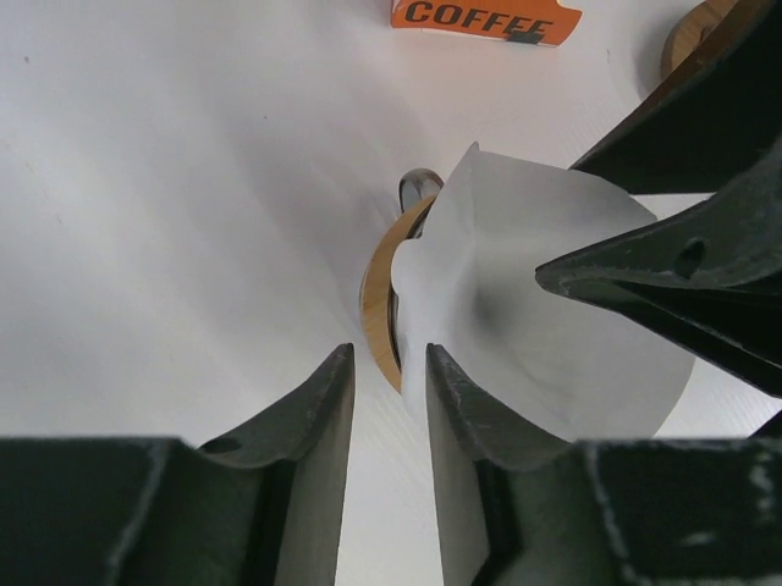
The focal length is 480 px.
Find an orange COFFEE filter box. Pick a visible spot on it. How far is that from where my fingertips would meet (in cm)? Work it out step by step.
Where the fingertips would meet: at (389, 353), depth ~ 14.9 cm
Orange COFFEE filter box: at (522, 21), depth ~ 31.6 cm
Ahead = object depth - fingertip depth = 31.6 - 14.9 = 16.7 cm
Right of the fingertips ~ 8.7 cm
Down from the fingertips ~ -20.2 cm
Total distance = sqrt(ahead**2 + right**2 + down**2) = sqrt(16.7**2 + 8.7**2 + (-20.2)**2) = 27.6 cm
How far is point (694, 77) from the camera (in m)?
0.119
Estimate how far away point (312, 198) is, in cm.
32.6
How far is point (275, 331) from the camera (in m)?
0.323
